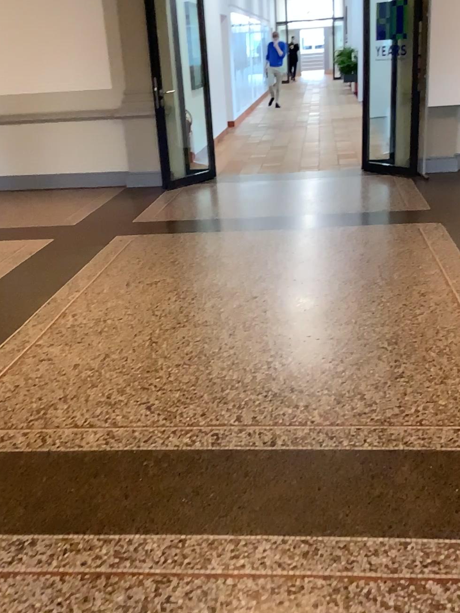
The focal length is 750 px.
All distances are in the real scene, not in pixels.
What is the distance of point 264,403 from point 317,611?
1276 mm

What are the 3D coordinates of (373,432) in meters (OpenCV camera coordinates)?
(0.56, 0.49, 2.91)

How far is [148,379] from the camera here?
3523mm

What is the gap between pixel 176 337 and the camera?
159 inches

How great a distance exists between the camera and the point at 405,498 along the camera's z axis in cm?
247

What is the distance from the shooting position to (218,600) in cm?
206

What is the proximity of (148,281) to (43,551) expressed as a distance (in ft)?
9.31

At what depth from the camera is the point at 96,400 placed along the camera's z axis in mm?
3341

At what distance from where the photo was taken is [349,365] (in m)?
3.54

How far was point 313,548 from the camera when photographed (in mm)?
2250

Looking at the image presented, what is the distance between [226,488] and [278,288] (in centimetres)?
225

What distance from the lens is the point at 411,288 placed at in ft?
14.8

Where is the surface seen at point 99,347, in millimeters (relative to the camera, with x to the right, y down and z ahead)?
(-692, 221, 3960)

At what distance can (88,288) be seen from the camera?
4933 millimetres

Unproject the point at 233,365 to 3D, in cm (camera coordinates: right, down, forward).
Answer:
(1, 29, 362)
